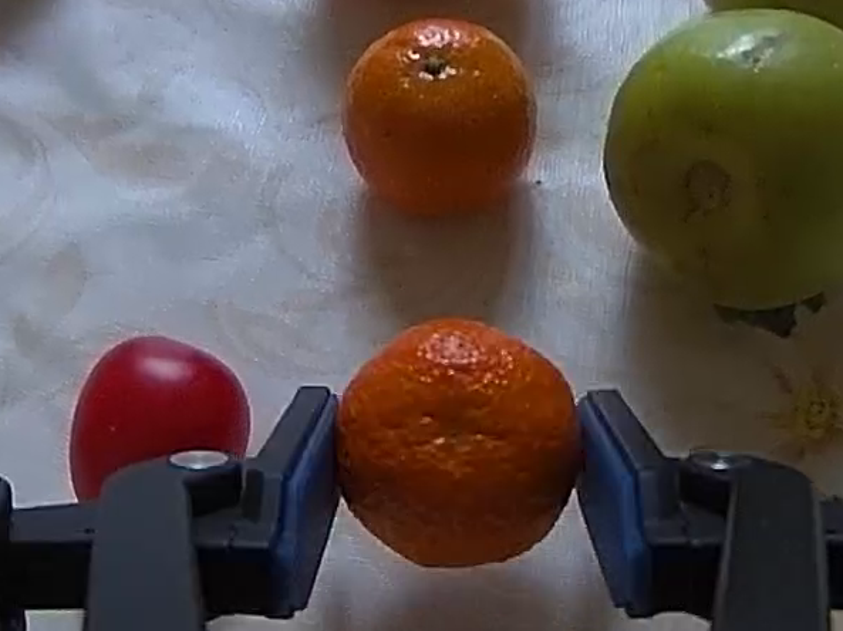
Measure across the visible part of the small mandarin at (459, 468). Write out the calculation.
True size ≈ 3.1 cm
Endpoints: (459, 319), (459, 569)
Size in the image = 569 - 319 = 250 px
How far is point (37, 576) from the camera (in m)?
0.086
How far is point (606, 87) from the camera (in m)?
0.222
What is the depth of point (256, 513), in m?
0.098
